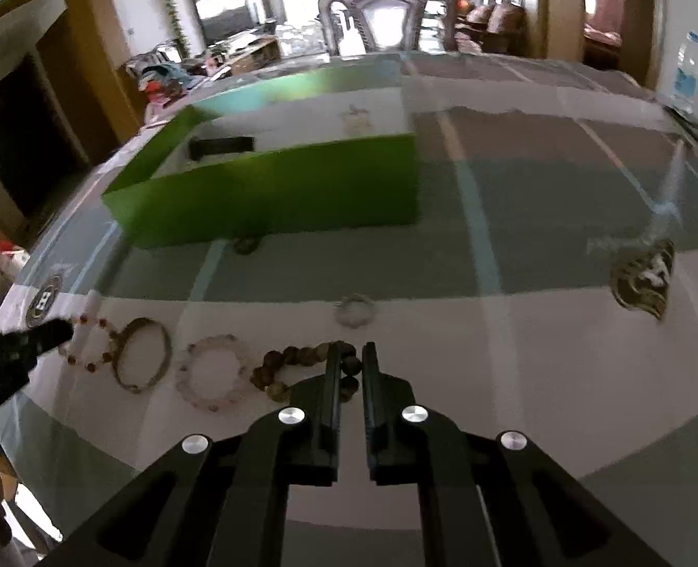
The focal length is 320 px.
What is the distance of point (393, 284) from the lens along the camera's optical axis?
0.668ft

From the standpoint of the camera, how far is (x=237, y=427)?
160 millimetres

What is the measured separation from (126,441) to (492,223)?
12.12 inches

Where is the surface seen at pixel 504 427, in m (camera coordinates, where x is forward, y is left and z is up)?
(0.138, -0.079, -0.075)

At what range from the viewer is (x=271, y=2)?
12.392 feet

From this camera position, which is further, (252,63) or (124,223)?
(252,63)

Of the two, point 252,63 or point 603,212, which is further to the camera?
point 252,63

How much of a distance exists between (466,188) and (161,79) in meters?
3.204

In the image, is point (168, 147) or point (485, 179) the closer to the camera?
point (485, 179)

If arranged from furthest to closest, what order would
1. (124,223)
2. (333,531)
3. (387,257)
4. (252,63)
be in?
(252,63) → (124,223) → (387,257) → (333,531)

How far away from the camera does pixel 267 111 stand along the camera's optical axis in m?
0.344

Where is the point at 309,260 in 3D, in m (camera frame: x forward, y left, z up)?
(0.228, 0.028, 0.016)

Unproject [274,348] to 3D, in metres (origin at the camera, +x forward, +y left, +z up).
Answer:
(0.189, 0.045, -0.039)

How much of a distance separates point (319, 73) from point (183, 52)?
3959mm

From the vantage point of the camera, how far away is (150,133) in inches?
20.73

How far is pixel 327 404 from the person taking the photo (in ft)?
0.281

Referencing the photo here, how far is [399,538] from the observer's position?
0.114 metres

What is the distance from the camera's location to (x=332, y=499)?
0.131m

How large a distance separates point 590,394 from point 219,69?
3963 millimetres

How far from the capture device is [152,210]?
231 millimetres

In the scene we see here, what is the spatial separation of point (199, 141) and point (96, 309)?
23.6cm

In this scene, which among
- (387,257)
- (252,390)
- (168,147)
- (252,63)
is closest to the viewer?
(252,390)

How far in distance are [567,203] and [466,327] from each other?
16.0cm
